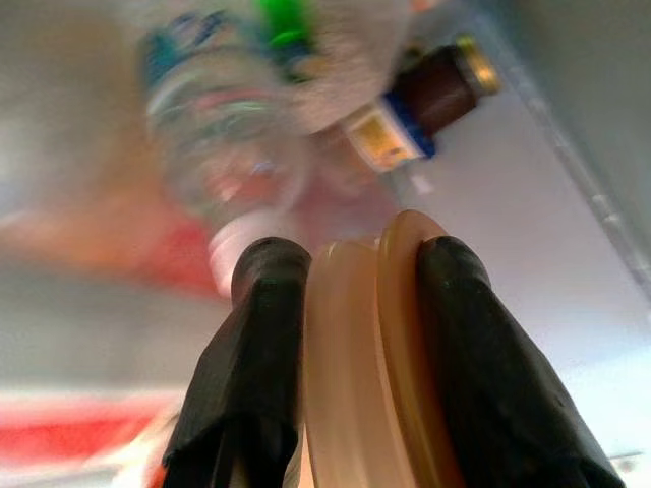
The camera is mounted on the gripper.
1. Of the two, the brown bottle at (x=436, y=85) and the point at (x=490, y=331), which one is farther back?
the brown bottle at (x=436, y=85)
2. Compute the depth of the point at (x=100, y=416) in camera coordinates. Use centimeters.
25.6 centimeters
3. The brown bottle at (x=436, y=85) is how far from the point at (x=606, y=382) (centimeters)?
30.5 centimeters
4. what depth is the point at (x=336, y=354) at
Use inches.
2.8 inches
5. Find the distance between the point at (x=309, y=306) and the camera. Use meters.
0.080 meters
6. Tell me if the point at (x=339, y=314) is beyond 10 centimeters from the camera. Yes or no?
no
